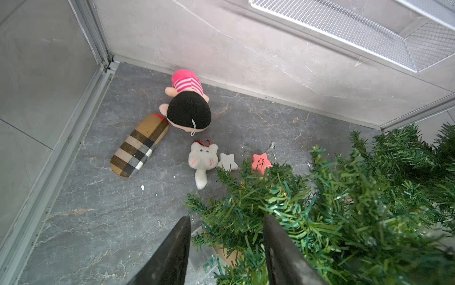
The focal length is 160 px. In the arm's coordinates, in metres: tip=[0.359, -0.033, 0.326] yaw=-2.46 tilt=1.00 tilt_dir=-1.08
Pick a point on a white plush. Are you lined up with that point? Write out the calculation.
White plush: at (202, 158)
Going straight down, the gripper lands at: (187, 228)
Error right in the image ≈ 0.017 m
Error up in the image ≈ 0.140 m
Image right, in the arm's axes = (cos(yaw), sin(yaw)) = (cos(-2.46), sin(-2.46)) = (-0.777, -0.630)
Image up, in the arm's axes = (-sin(yaw), cos(yaw)) = (0.630, -0.777)
Move = error right * image right + error up * image up = 0.017 * (-0.777, -0.630) + 0.140 * (0.630, -0.777) = (0.075, -0.119) m
Target = tip + move = (0.359, -0.033) + (0.075, -0.119) = (0.434, -0.152) m
Length of the move = sqrt(0.075^2 + (-0.119)^2) = 0.141 m
Lined up (within 0.02 m)? 0.141 >= 0.02, so no
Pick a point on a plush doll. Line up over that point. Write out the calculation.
Plush doll: at (187, 112)
Going straight down, the gripper lands at: (187, 228)
Error right in the image ≈ -0.034 m
Error up in the image ≈ 0.231 m
Image right, in the arm's axes = (cos(yaw), sin(yaw)) = (cos(-2.46), sin(-2.46)) = (-0.777, -0.630)
Image up, in the arm's axes = (-sin(yaw), cos(yaw)) = (0.630, -0.777)
Move = error right * image right + error up * image up = -0.034 * (-0.777, -0.630) + 0.231 * (0.630, -0.777) = (0.172, -0.158) m
Target = tip + move = (0.359, -0.033) + (0.172, -0.158) = (0.531, -0.191) m
Length of the move = sqrt(0.172^2 + (-0.158)^2) = 0.234 m
Lined up already (within 0.02 m)? 0.234 >= 0.02, so no
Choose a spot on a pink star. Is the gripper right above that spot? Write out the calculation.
Pink star: at (261, 162)
Going straight down, the gripper lands at: (187, 228)
Error right in the image ≈ 0.188 m
Error up in the image ≈ 0.156 m
Image right, in the arm's axes = (cos(yaw), sin(yaw)) = (cos(-2.46), sin(-2.46)) = (-0.777, -0.630)
Image up, in the arm's axes = (-sin(yaw), cos(yaw)) = (0.630, -0.777)
Move = error right * image right + error up * image up = 0.188 * (-0.777, -0.630) + 0.156 * (0.630, -0.777) = (-0.048, -0.240) m
Target = tip + move = (0.359, -0.033) + (-0.048, -0.240) = (0.311, -0.273) m
Length of the move = sqrt((-0.048)^2 + (-0.240)^2) = 0.245 m
Lined up (within 0.02 m)? 0.245 >= 0.02, so no
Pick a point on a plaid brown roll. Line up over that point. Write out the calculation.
Plaid brown roll: at (139, 144)
Going straight down, the gripper lands at: (187, 228)
Error right in the image ≈ -0.128 m
Error up in the image ≈ 0.158 m
Image right, in the arm's axes = (cos(yaw), sin(yaw)) = (cos(-2.46), sin(-2.46)) = (-0.777, -0.630)
Image up, in the arm's axes = (-sin(yaw), cos(yaw)) = (0.630, -0.777)
Move = error right * image right + error up * image up = -0.128 * (-0.777, -0.630) + 0.158 * (0.630, -0.777) = (0.199, -0.042) m
Target = tip + move = (0.359, -0.033) + (0.199, -0.042) = (0.558, -0.075) m
Length of the move = sqrt(0.199^2 + (-0.042)^2) = 0.203 m
Lined up already (within 0.02 m)? 0.203 >= 0.02, so no
